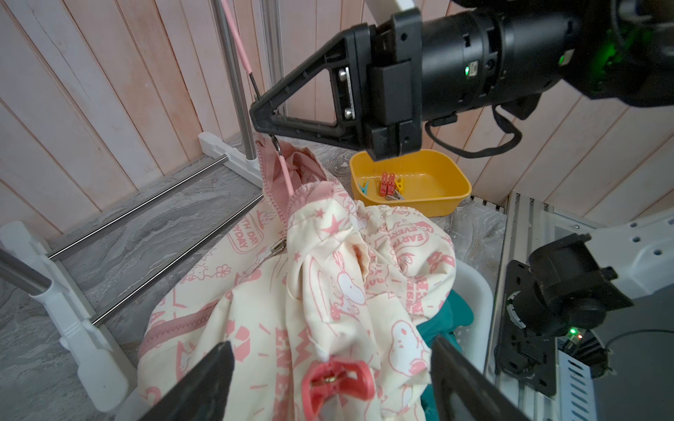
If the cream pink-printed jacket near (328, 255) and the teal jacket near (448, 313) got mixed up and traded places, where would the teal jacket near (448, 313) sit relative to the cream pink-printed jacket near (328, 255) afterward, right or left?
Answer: left
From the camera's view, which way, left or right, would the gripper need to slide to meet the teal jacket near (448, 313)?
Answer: right
